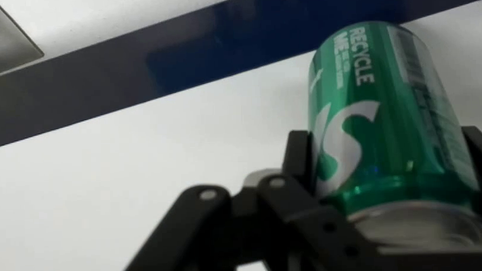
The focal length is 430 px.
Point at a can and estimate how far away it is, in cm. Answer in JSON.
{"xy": [395, 174], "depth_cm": 11.9}
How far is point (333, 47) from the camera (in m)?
0.17
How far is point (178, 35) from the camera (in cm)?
25.0
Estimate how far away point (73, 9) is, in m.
0.90
